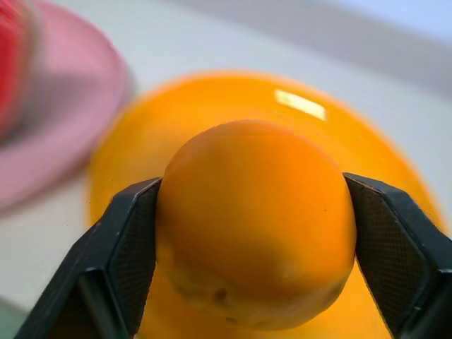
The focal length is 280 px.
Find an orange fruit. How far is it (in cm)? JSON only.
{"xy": [256, 231], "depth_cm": 7.0}
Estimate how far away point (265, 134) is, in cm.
8.5
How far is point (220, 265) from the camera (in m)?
0.07
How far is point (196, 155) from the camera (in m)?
0.09
